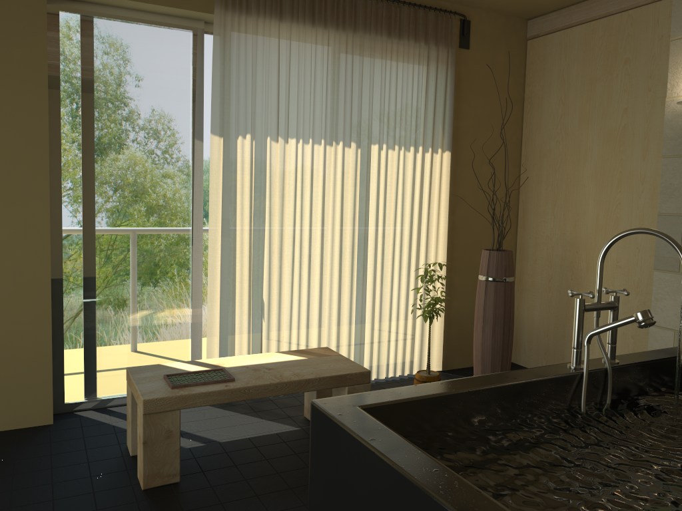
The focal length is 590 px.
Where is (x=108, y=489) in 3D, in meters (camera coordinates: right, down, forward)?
(-1.00, 1.04, 2.54)

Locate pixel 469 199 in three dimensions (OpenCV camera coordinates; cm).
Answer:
(96, -35, 439)

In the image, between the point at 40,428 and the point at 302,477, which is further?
the point at 40,428

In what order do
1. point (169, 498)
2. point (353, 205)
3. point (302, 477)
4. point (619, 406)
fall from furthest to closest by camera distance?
1. point (353, 205)
2. point (302, 477)
3. point (169, 498)
4. point (619, 406)

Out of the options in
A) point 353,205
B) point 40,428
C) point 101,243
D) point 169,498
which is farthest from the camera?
point 353,205

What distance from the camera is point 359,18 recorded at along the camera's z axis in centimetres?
381

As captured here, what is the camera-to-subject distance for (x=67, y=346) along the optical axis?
133 inches

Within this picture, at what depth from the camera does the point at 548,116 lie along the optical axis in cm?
433

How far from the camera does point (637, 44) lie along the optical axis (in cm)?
368

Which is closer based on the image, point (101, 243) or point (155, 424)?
point (155, 424)

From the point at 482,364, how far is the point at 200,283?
71.7 inches

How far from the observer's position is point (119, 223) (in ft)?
11.3

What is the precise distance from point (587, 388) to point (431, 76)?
2753 millimetres

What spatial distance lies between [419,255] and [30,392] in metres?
2.54

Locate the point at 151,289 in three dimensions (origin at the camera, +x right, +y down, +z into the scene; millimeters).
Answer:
(-1144, 261, 3566)

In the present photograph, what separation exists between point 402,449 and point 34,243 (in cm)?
259

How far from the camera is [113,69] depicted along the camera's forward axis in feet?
11.0

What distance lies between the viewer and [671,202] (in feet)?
10.4

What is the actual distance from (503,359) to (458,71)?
206 centimetres

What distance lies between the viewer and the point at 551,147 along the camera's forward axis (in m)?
4.31

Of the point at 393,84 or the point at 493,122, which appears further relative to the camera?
the point at 493,122

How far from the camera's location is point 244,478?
2.67 metres

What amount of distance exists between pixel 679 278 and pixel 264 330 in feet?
7.78
